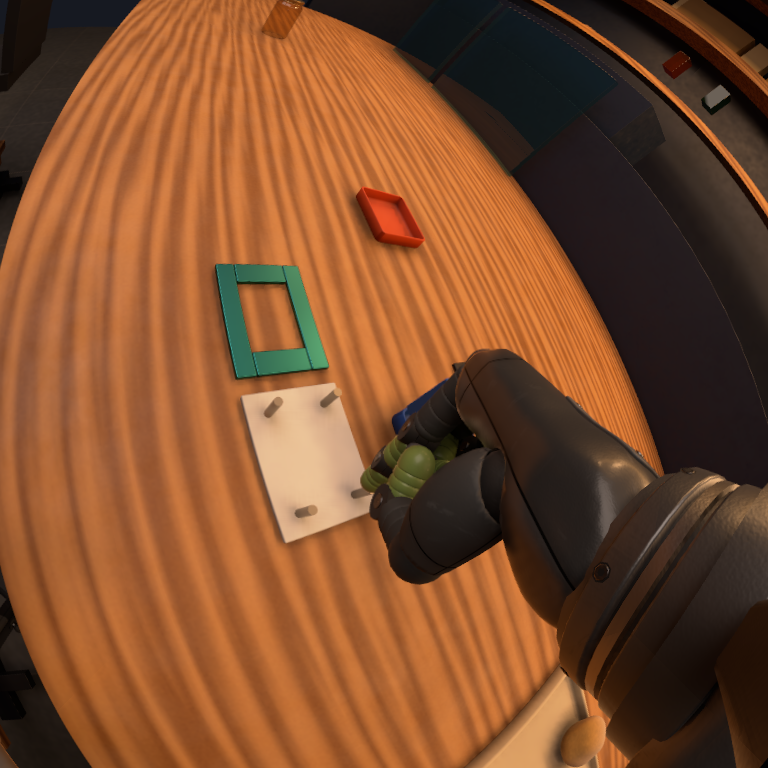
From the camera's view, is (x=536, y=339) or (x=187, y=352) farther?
(x=536, y=339)

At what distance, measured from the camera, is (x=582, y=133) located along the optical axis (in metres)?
1.189

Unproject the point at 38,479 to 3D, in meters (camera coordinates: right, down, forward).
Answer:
(-0.313, 0.086, 0.214)

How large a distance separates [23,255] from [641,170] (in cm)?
346.8

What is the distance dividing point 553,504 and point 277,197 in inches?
23.78

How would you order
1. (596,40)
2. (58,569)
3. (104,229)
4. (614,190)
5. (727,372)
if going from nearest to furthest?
(58,569) → (104,229) → (727,372) → (614,190) → (596,40)

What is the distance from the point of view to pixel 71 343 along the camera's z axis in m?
0.275

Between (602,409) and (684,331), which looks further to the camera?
(684,331)

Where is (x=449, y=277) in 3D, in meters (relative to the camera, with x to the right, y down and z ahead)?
(0.133, -0.216, 0.707)

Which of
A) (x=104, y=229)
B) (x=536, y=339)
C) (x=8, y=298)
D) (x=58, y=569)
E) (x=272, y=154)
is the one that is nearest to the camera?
(x=58, y=569)

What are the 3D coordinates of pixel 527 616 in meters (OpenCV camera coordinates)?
(0.229, 0.370, 0.464)

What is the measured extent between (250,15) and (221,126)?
1.239 m

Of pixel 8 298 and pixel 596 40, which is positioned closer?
pixel 8 298

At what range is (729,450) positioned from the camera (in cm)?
92.7

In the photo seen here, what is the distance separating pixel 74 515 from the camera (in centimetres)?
22.5

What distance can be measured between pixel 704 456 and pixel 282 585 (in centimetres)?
153.5

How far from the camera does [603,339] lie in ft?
3.971

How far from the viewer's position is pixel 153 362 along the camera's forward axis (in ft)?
1.068

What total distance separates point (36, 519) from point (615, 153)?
6.325 feet

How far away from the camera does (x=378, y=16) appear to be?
111.43 inches

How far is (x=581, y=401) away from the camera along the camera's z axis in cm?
85.2

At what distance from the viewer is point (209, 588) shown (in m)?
0.271

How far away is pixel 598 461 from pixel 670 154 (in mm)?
3368
